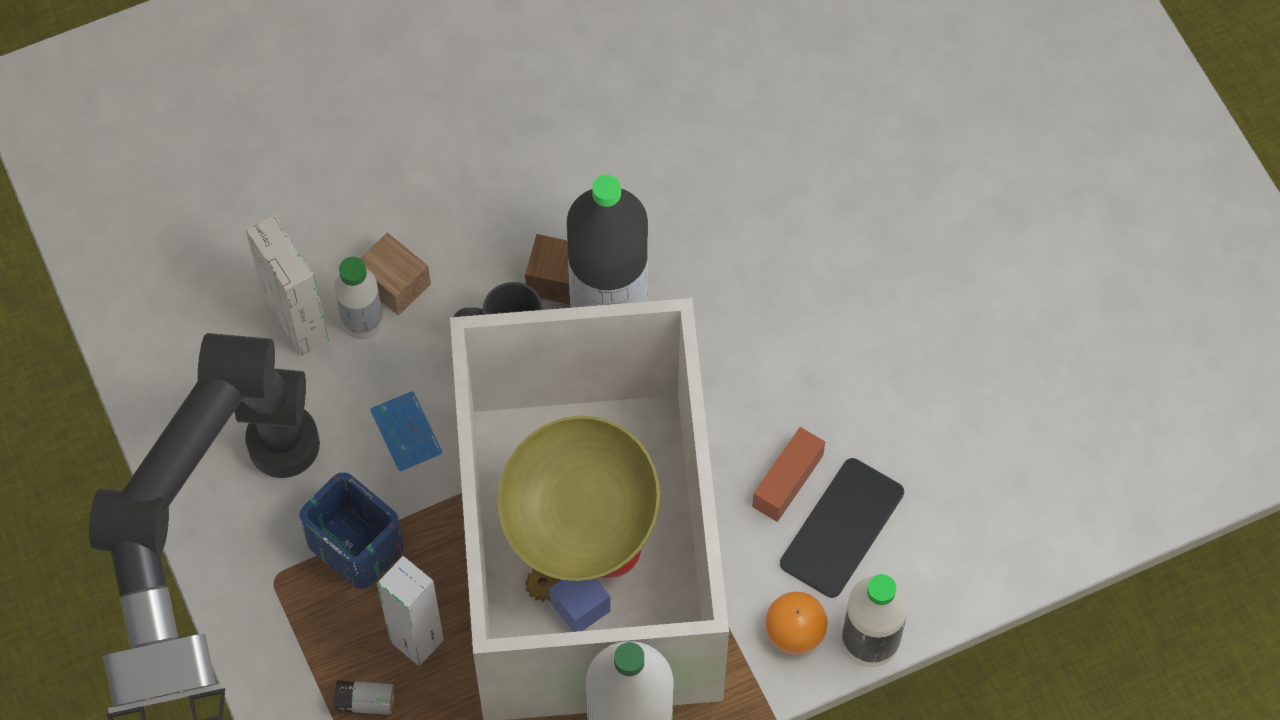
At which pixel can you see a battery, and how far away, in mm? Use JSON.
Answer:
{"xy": [364, 697], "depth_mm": 3069}

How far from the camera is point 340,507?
318.5cm

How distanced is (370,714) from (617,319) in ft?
1.656

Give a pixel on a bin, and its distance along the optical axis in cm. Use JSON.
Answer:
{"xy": [352, 530], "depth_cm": 318.3}

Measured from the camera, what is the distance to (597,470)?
119.56 inches

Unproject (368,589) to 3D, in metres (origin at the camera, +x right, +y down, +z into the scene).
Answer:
(-0.300, 0.253, 3.156)

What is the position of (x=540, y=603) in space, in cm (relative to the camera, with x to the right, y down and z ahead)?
(-10.9, 26.8, 314.6)

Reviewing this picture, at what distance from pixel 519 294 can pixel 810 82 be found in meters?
0.480

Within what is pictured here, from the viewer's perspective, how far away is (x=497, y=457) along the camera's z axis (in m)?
3.221

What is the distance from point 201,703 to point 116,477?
14.55 inches

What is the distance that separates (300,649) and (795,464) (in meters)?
0.582

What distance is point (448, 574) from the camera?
10.380ft

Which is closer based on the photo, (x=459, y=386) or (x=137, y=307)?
(x=459, y=386)

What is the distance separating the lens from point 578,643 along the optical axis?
9.505 ft

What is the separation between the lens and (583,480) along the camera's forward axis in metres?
3.038

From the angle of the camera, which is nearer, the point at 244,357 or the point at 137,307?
the point at 244,357

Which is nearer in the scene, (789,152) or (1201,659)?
(789,152)

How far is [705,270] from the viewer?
10.912 ft

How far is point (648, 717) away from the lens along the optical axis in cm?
284.7
